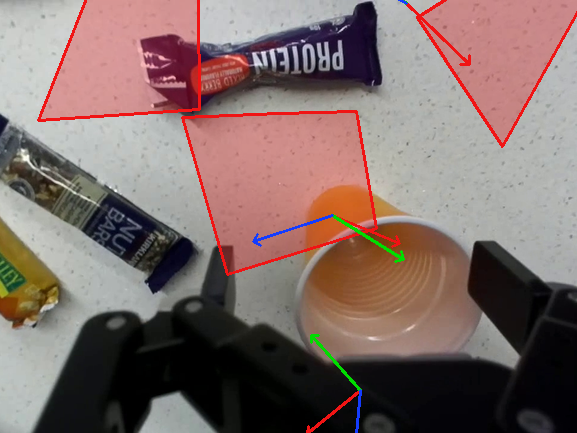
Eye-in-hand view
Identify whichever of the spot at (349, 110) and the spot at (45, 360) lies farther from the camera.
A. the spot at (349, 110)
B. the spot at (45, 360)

B. the spot at (45, 360)

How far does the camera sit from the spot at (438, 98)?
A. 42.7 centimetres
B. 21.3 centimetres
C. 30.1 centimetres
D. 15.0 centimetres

C. 30.1 centimetres

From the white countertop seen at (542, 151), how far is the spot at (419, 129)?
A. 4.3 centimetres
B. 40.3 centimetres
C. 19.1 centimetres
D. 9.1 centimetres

D. 9.1 centimetres

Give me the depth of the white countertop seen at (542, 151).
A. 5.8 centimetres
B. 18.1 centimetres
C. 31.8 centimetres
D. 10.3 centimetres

C. 31.8 centimetres

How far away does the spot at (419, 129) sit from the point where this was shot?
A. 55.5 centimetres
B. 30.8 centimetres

B. 30.8 centimetres

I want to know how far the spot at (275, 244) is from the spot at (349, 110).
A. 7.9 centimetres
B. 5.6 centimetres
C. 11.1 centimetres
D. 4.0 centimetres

C. 11.1 centimetres

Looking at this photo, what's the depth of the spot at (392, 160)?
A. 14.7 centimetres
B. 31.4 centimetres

B. 31.4 centimetres

